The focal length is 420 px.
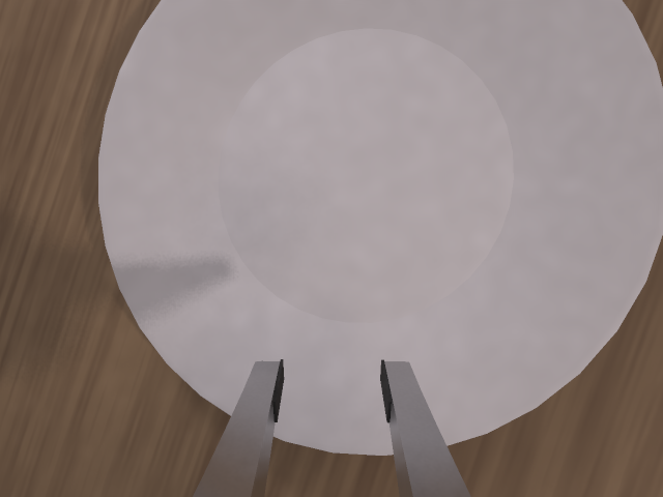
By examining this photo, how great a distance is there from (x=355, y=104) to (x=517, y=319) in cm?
12.2

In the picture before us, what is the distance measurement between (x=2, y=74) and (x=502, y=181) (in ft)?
0.93

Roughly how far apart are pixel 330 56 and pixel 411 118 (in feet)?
0.17

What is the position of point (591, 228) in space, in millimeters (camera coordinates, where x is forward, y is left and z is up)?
(172, -106, 8)

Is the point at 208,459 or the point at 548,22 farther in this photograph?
the point at 208,459

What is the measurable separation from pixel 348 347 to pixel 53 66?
0.23m

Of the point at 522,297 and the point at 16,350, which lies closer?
the point at 522,297

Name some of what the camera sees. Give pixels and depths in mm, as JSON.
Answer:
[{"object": "plate", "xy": [383, 200], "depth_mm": 199}]

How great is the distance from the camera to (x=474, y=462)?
19.2 cm

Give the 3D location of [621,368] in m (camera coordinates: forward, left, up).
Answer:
(0.183, -0.125, -0.052)

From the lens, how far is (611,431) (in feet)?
0.60

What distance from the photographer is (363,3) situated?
20.1 cm

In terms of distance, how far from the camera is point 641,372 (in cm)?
18.1

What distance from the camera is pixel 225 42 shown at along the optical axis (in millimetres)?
208

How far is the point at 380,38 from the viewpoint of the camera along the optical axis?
0.663ft

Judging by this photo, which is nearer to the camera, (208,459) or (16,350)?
(208,459)

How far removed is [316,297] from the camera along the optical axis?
0.666ft

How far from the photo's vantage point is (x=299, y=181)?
207 millimetres
